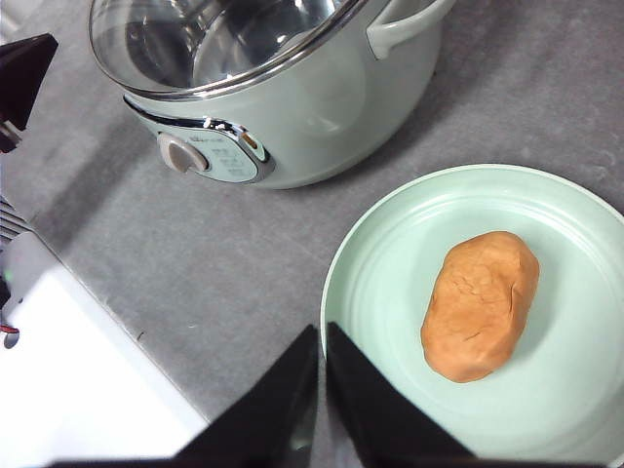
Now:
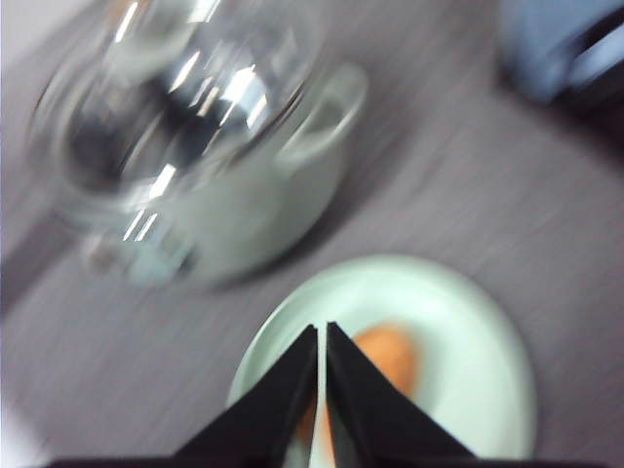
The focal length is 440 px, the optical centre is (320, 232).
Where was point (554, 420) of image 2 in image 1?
out of view
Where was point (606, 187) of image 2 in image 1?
out of view
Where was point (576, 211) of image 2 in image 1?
out of view
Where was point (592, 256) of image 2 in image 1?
out of view
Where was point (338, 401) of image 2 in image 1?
on the gripper
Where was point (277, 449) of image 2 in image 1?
on the gripper
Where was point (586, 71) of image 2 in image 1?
out of view
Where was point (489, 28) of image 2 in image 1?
out of view
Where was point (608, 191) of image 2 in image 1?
out of view
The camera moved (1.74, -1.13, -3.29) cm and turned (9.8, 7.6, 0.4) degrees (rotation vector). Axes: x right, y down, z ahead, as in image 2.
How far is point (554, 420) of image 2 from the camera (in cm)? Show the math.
Match in image 1: out of view, so can't triangulate
Depth ≈ 28.7 cm
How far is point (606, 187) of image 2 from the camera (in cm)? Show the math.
Match in image 1: out of view, so can't triangulate
Depth ≈ 36.2 cm
